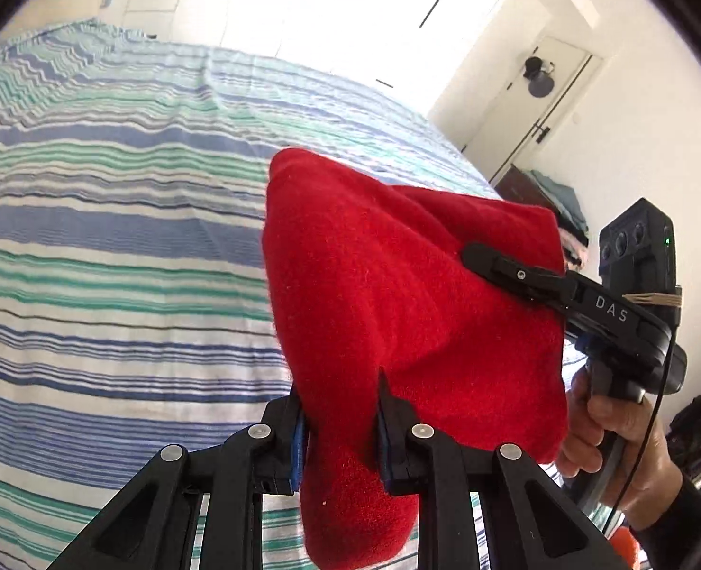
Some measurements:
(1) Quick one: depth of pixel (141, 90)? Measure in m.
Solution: 0.396
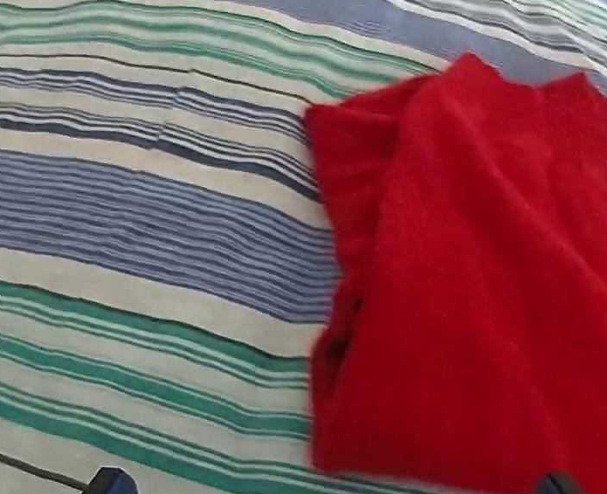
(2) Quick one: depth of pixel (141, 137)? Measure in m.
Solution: 0.240
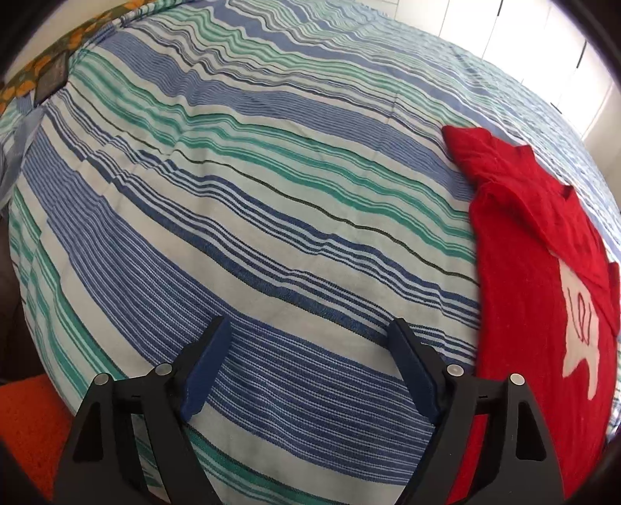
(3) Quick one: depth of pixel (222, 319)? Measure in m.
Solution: 0.094
